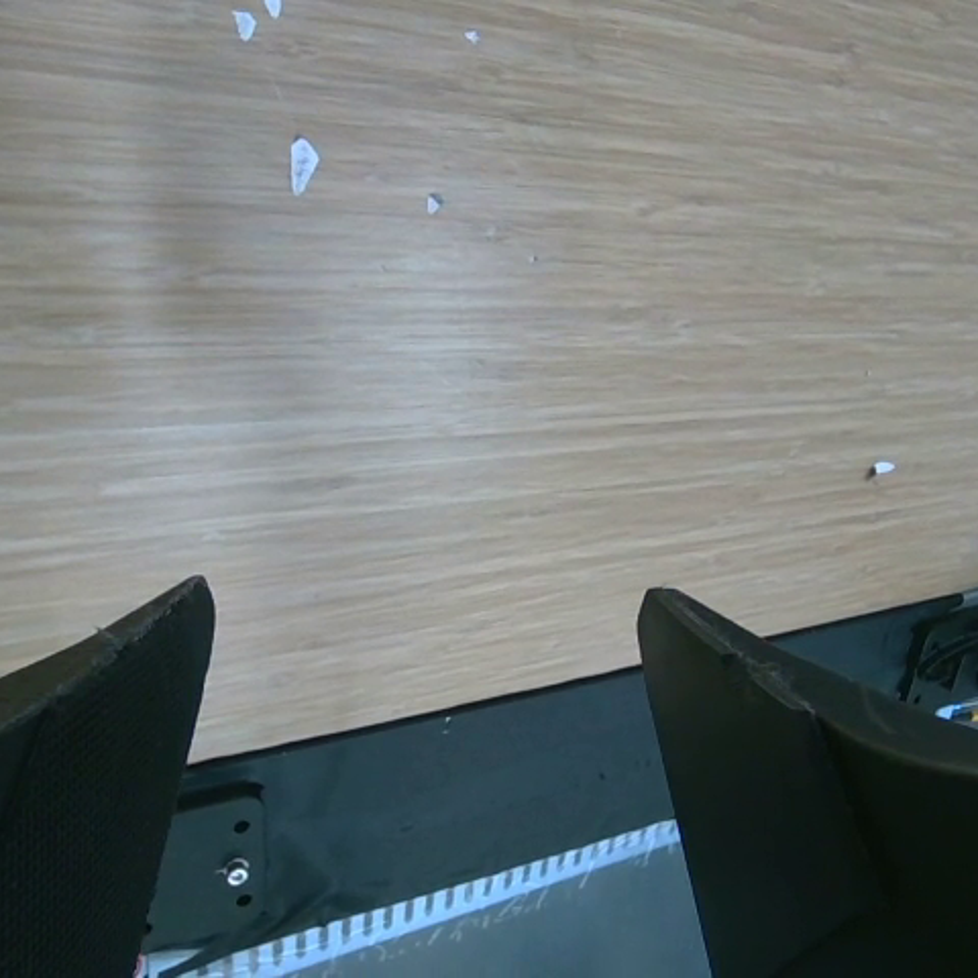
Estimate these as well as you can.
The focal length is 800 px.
1. Does the small white scrap at (306, 157) lie left or right of the jaws? Format: JSON
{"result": "left"}
2. I need the approach-axis distance from the fingertips to the small white scrap at (306, 157). Use cm. Format: JSON
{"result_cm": 16.3}
